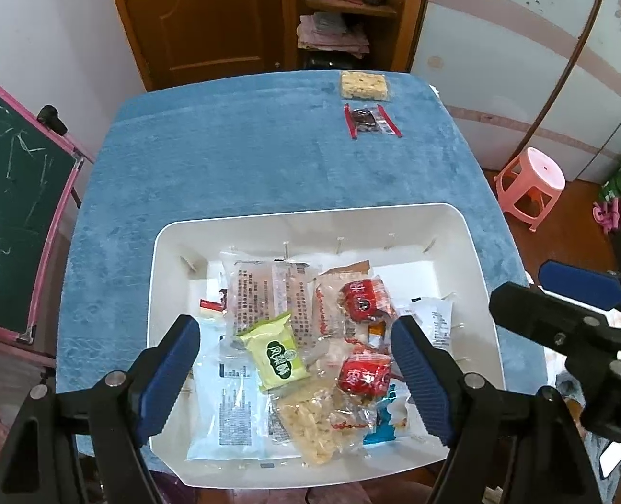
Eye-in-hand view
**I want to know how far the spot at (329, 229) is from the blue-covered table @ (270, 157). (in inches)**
6.8 in.

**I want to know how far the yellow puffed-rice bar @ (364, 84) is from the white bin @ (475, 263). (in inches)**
14.6 in.

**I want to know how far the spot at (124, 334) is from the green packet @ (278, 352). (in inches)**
7.9 in.

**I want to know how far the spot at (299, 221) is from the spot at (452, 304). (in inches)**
7.5 in.

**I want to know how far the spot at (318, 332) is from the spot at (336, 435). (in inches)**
3.8 in.

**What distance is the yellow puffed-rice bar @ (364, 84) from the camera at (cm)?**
45.9 cm.

